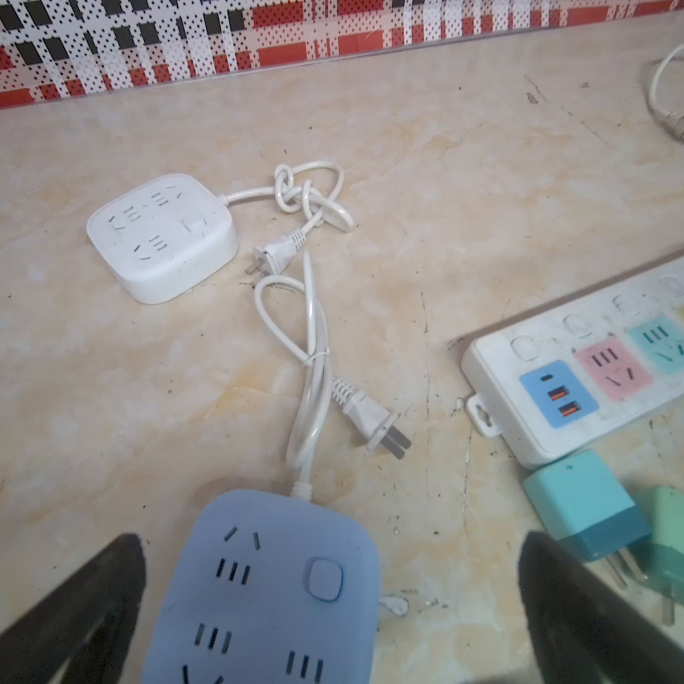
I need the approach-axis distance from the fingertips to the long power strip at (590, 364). 143 mm in the pointing direction.
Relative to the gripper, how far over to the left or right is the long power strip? 162 mm right, roughly.
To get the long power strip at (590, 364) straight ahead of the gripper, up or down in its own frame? Move the gripper down.
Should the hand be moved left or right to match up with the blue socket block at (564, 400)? Hmm, right.
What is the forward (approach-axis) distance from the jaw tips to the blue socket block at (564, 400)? Approx. 124 mm.
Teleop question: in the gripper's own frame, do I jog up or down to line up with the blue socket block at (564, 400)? It's down.
